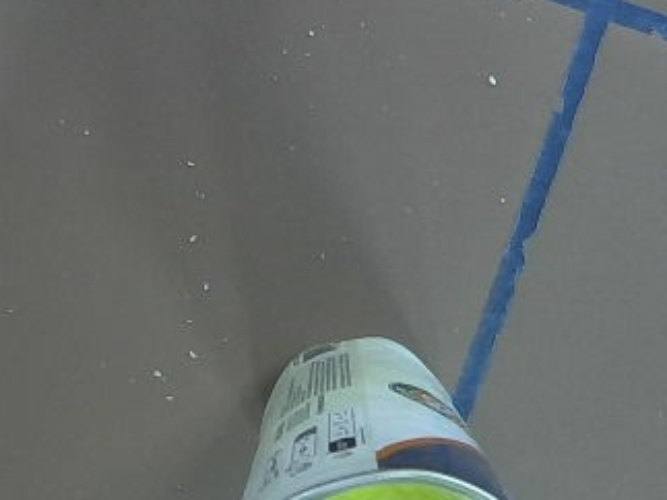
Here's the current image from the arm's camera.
Input: Guess how far the surface at (484,267) is from the lens. No need to be exact. Write numbers in words.
Output: forty centimetres
Input: Guess how far the surface at (7,164) is from the lens. No need to be exact. Write numbers in words.
Output: forty centimetres
Input: Guess how far the surface at (19,381) is from the lens. No need to be exact. Write numbers in words.
Output: forty-one centimetres
